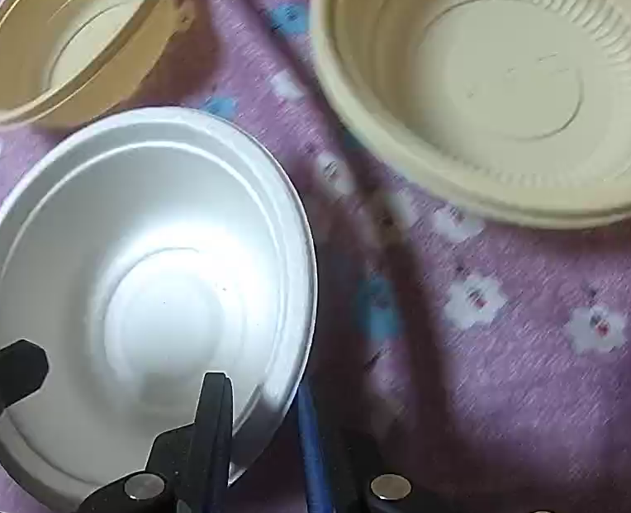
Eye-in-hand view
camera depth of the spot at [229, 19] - 21.4 centimetres
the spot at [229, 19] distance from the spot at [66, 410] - 18.1 centimetres
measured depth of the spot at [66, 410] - 16.1 centimetres
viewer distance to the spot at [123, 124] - 15.9 centimetres
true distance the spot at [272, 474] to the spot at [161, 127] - 12.3 centimetres
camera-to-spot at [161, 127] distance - 15.8 centimetres
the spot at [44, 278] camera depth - 17.3 centimetres
